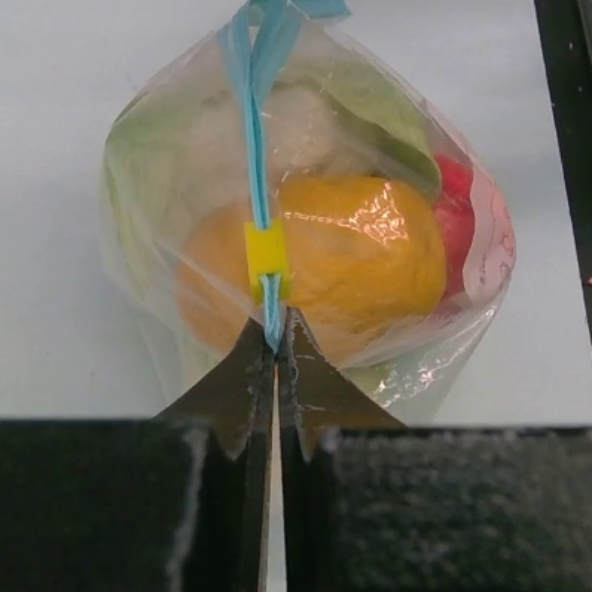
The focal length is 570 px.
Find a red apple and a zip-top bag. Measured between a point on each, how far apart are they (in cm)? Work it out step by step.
Red apple: at (457, 200), depth ~ 20.2 cm
Zip-top bag: at (374, 116), depth ~ 19.7 cm
Difference across the image ~ 4.1 cm
Depth difference = 20.2 - 19.7 = 0.5 cm
Straight-line distance = sqrt(difference across the image**2 + depth difference**2) = sqrt(4.1**2 + 0.5**2) = 4.1 cm
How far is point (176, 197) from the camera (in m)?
0.178
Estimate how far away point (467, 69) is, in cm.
41.6
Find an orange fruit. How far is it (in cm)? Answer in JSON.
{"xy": [354, 250], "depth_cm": 16.9}
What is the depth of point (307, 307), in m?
0.163
